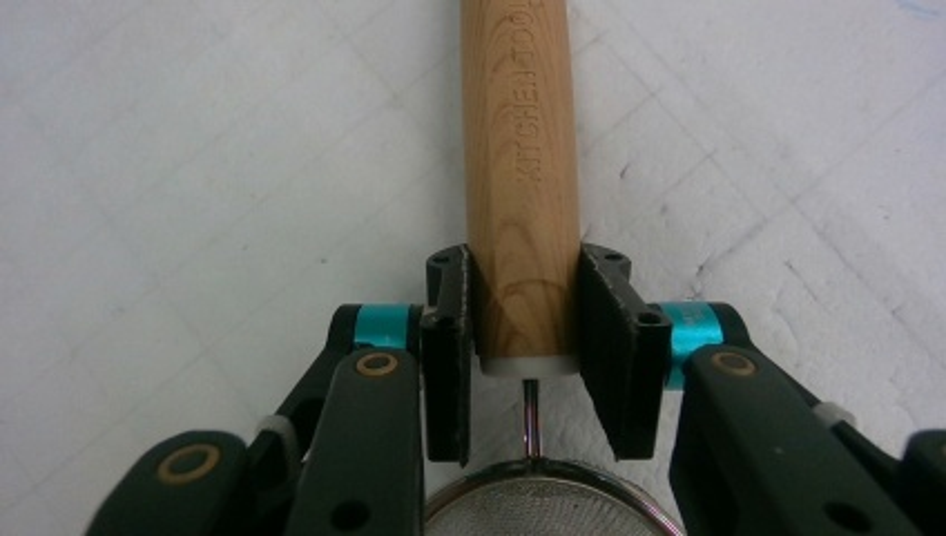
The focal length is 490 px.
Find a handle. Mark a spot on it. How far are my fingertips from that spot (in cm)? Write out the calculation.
Where the fingertips would meet: pixel (510, 305), depth ~ 11.2 cm
Handle: pixel (523, 240), depth ~ 8.5 cm
Forward = object depth - fingertip depth = 8.5 - 11.2 = -2.7 cm
Right of the fingertips ~ 0.0 cm
Down from the fingertips ~ -1.3 cm
Total distance = sqrt(forward**2 + right**2 + down**2) = sqrt((-2.7)**2 + 0.0**2 + (-1.3)**2) = 3.0 cm
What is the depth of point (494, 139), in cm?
8.7
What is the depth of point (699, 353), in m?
0.069
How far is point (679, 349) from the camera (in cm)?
7.4
